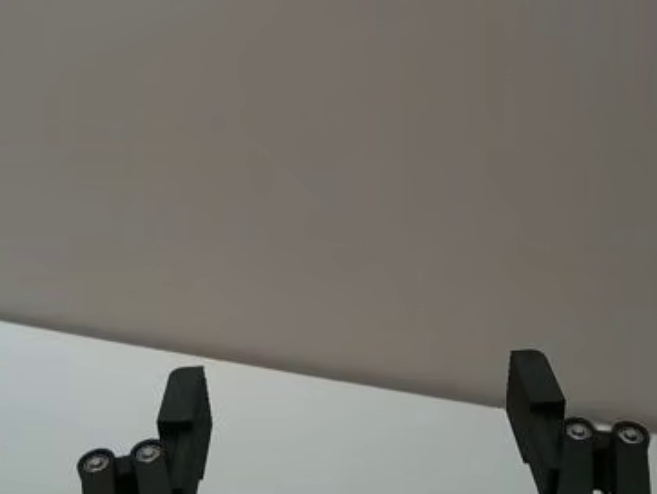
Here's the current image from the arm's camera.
Question: Along the viewing direction, how far away is point [175, 2]? No need to be exact.
Answer: 0.39 m

Question: Kindly provide the distance between point [648, 351] and point [293, 13]. No need to be exact.
Answer: 0.27 m

Question: what depth is point [293, 13] at
No need to be exact.
Answer: 0.37 m

Question: Is it point [204, 166] or point [436, 20] that's closer to the camera?
Answer: Point [436, 20]

Question: Please give distance of point [318, 95] from point [115, 144]. No need to be exact.
Answer: 0.14 m

Question: Determine the distance from point [204, 166] to point [175, 2]. No need to be exact.
Answer: 0.10 m

